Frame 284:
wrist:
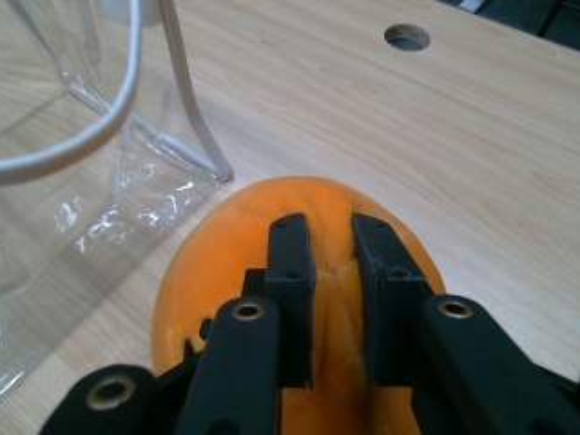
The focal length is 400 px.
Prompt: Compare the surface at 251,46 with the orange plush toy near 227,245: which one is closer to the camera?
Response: orange plush toy near 227,245

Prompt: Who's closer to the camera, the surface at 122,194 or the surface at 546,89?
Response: surface at 122,194

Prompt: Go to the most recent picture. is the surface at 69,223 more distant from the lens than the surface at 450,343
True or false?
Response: True

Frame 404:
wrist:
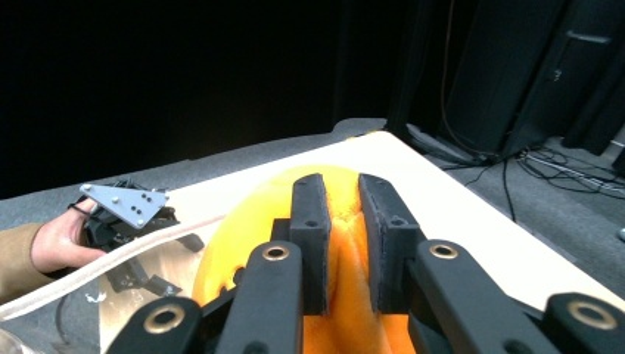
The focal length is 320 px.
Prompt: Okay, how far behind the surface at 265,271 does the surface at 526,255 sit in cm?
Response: 40.3

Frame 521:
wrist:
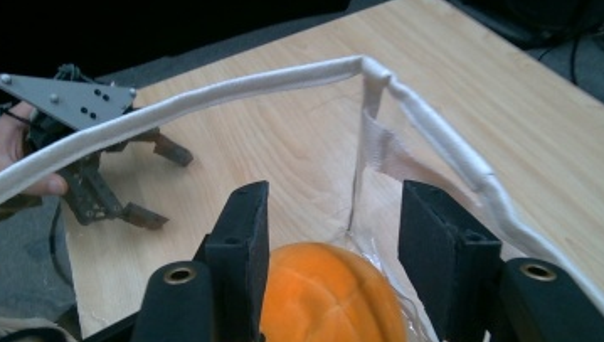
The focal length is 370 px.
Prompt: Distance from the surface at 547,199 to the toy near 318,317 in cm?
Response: 30.4

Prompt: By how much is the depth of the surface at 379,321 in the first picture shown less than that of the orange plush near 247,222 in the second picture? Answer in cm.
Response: 3.7

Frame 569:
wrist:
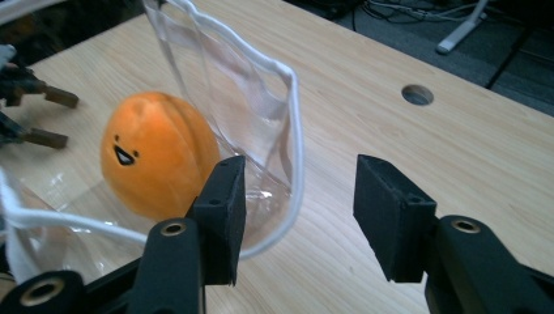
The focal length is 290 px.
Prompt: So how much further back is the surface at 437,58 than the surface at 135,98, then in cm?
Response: 128.8

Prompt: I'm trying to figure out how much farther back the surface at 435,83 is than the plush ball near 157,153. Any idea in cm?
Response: 22.0

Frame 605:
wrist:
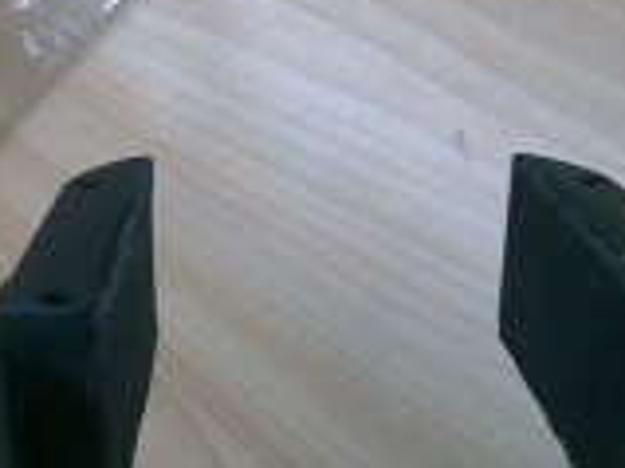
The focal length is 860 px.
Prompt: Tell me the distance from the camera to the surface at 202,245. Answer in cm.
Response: 21.4

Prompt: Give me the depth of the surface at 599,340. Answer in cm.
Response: 8.2

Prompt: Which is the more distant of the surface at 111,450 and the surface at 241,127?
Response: surface at 241,127

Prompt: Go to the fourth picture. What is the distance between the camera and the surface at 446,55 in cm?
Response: 155.9

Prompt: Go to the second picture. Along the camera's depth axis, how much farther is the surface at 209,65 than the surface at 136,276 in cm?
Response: 96.0

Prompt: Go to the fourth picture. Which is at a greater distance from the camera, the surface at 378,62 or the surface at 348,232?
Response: surface at 378,62

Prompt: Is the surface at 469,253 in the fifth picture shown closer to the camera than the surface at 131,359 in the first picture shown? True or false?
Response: True

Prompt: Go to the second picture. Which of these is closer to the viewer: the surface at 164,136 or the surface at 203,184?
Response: surface at 203,184

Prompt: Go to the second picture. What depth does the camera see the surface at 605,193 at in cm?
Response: 159.6

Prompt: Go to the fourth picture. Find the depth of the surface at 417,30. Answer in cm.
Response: 169.9

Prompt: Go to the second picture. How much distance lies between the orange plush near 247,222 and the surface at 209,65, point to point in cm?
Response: 137.1

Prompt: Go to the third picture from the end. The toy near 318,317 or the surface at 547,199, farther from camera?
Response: surface at 547,199

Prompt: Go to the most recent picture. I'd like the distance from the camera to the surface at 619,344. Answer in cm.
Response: 7.8

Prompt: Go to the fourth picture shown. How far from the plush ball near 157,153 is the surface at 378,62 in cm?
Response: 41.2

